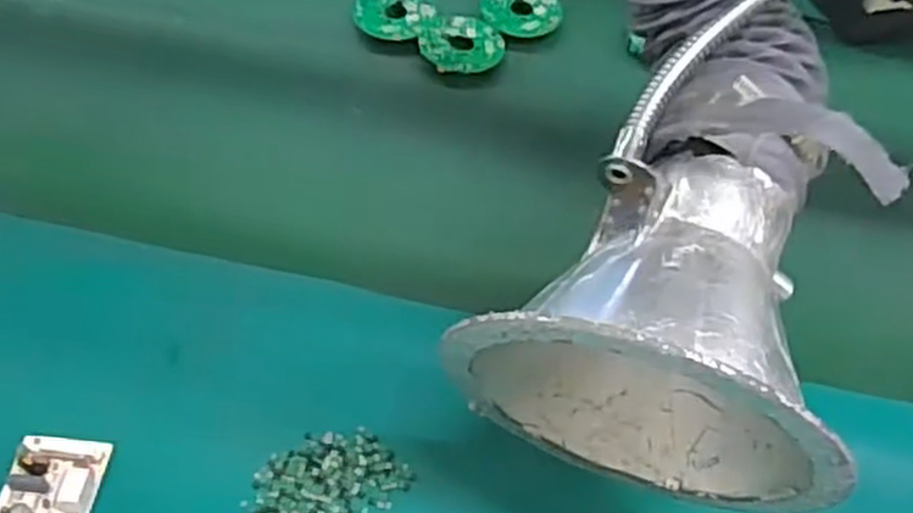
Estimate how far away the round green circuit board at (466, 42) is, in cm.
68.7
